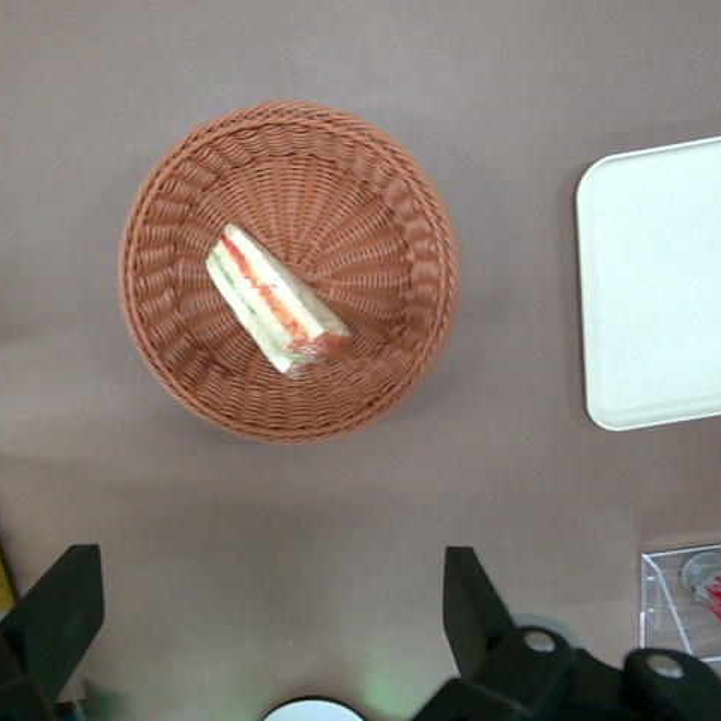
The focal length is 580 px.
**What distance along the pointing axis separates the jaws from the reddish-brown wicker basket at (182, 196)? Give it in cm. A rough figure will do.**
38 centimeters

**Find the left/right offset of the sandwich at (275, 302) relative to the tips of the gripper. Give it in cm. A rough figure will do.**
2 centimeters left

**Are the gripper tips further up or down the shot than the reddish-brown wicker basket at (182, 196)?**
down

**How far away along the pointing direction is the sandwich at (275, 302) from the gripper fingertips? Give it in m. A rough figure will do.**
0.31 meters

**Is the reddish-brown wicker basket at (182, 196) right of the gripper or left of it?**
left

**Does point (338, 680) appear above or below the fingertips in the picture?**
below

